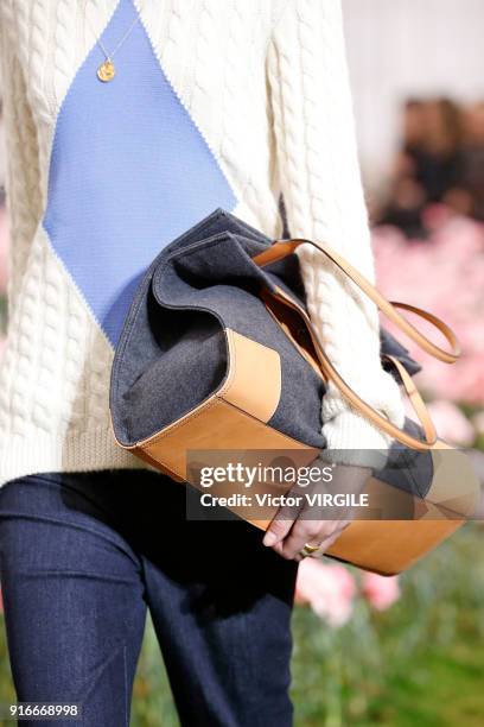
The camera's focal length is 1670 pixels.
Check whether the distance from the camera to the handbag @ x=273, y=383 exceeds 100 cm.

Yep.

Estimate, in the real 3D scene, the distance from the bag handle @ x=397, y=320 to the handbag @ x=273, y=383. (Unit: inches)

7.0 in.

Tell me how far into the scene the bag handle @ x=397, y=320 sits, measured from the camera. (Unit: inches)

67.5 in.

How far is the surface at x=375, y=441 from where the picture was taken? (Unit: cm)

166.3 cm.

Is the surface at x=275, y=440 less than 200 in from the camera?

Yep.

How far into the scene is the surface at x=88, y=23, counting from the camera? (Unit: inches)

69.2 in.

